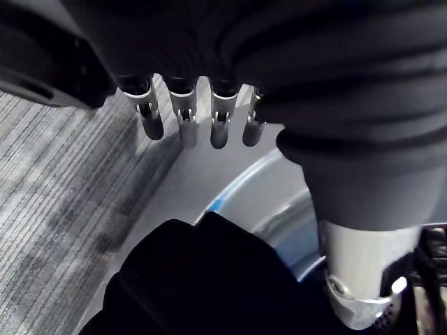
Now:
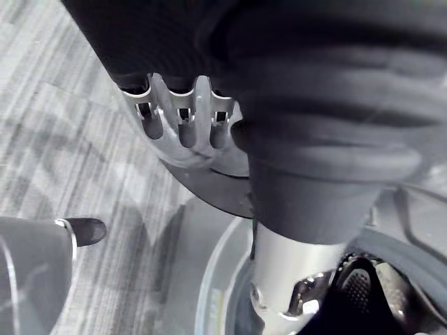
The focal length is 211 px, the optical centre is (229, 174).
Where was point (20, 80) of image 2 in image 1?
out of view
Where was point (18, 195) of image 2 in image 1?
out of view
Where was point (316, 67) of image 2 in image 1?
on the gripper
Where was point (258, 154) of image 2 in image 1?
on the gripper
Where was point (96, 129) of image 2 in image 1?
out of view
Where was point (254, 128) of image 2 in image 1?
on the gripper
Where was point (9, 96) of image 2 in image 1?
out of view
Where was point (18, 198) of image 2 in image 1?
out of view
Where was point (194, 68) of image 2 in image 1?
on the gripper
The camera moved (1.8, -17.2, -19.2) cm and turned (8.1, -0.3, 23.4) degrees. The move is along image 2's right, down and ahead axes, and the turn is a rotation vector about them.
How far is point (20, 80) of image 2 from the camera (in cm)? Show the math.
In image 1: out of view, so can't triangulate
Depth by eye ≈ 51.4 cm
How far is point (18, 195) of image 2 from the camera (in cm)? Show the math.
In image 1: out of view, so can't triangulate
Depth by eye ≈ 46.0 cm
